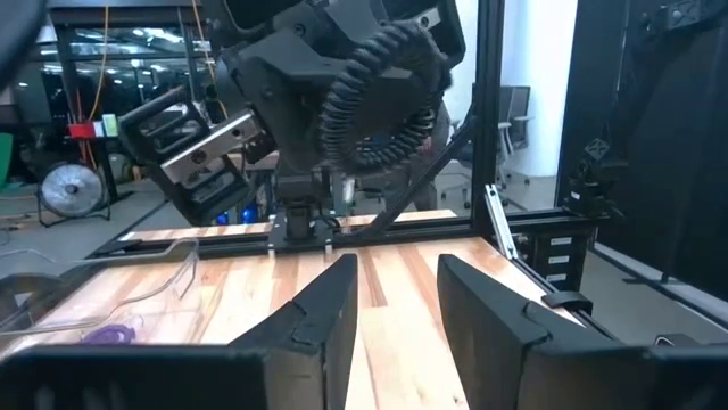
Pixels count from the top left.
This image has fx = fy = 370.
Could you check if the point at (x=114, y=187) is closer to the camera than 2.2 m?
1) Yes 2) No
2) No
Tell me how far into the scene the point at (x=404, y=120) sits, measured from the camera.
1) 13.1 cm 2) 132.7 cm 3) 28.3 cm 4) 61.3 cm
1) 13.1 cm
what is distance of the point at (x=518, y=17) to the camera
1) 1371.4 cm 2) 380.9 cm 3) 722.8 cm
2) 380.9 cm
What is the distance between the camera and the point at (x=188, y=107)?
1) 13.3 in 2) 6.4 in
2) 6.4 in
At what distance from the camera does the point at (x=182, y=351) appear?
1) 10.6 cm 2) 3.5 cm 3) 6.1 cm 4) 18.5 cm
2) 3.5 cm
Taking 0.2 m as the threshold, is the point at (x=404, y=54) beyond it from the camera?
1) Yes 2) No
2) No
